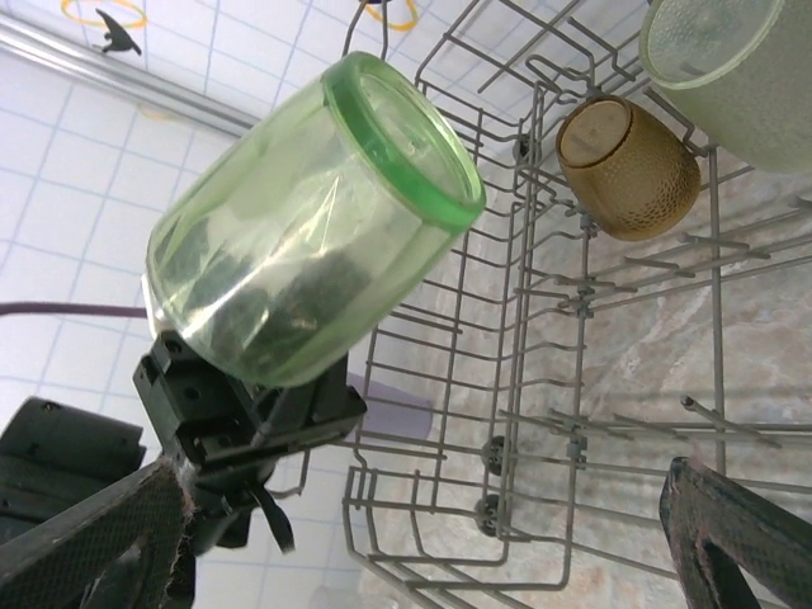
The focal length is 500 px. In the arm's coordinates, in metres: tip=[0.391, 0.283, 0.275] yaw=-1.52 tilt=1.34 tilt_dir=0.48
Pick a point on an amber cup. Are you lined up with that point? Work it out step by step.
Amber cup: at (629, 171)
Where the gripper would land if lowered vertically: right of the picture
Offset right in the picture ~ -0.021 m
Offset up in the picture ~ 0.206 m
Picture right, in the arm's axes = (cos(yaw), sin(yaw)) = (cos(-1.52), sin(-1.52)) = (0.051, -0.999)
Picture up, in the arm's axes = (-sin(yaw), cos(yaw)) = (0.999, 0.051)
Move = offset right * picture right + offset up * picture up = -0.021 * (0.051, -0.999) + 0.206 * (0.999, 0.051) = (0.205, 0.031) m
Goal = tip + move = (0.391, 0.283) + (0.205, 0.031) = (0.596, 0.314) m
Length of the move = sqrt(0.205**2 + 0.031**2) = 0.207 m
Lined up (within 0.02 m)? 0.207 >= 0.02, so no
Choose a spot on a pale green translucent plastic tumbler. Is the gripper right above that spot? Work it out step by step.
Pale green translucent plastic tumbler: at (317, 222)
Where the gripper would land if lowered vertically: right of the picture
Offset right in the picture ~ -0.016 m
Offset up in the picture ~ 0.075 m
Picture right, in the arm's axes = (cos(yaw), sin(yaw)) = (cos(-1.52), sin(-1.52)) = (0.051, -0.999)
Picture up, in the arm's axes = (-sin(yaw), cos(yaw)) = (0.999, 0.051)
Move = offset right * picture right + offset up * picture up = -0.016 * (0.051, -0.999) + 0.075 * (0.999, 0.051) = (0.074, 0.020) m
Goal = tip + move = (0.391, 0.283) + (0.074, 0.020) = (0.465, 0.303) m
Length of the move = sqrt(0.074**2 + 0.020**2) = 0.077 m
Lined up (within 0.02 m)? 0.077 >= 0.02, so no
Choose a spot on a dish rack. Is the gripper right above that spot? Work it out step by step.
Dish rack: at (565, 349)
Where the gripper would land if lowered vertically: right of the picture
Offset right in the picture ~ -0.186 m
Offset up in the picture ~ 0.202 m
Picture right, in the arm's axes = (cos(yaw), sin(yaw)) = (cos(-1.52), sin(-1.52)) = (0.051, -0.999)
Picture up, in the arm's axes = (-sin(yaw), cos(yaw)) = (0.999, 0.051)
Move = offset right * picture right + offset up * picture up = -0.186 * (0.051, -0.999) + 0.202 * (0.999, 0.051) = (0.192, 0.196) m
Goal = tip + move = (0.391, 0.283) + (0.192, 0.196) = (0.583, 0.479) m
Length of the move = sqrt(0.192**2 + 0.196**2) = 0.274 m
Lined up (within 0.02 m)? 0.274 >= 0.02, so no
